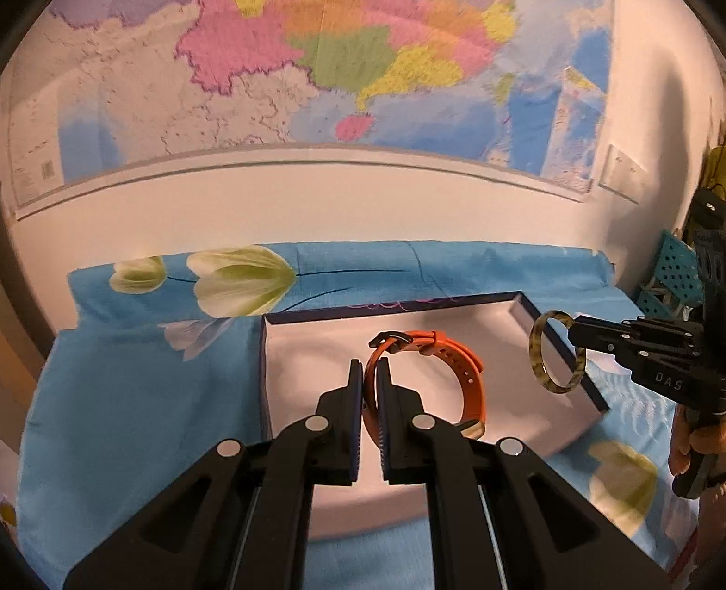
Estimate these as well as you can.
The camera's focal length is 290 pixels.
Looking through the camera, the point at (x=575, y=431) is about 196 mm away.
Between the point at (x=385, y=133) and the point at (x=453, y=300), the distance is 190 mm.
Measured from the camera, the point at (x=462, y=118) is 261 mm away.
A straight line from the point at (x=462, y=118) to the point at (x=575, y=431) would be 352 mm long.
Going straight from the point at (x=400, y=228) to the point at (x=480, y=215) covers 116 mm.
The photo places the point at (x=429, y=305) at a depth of 286 mm.
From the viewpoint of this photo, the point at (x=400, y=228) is 338 mm away.
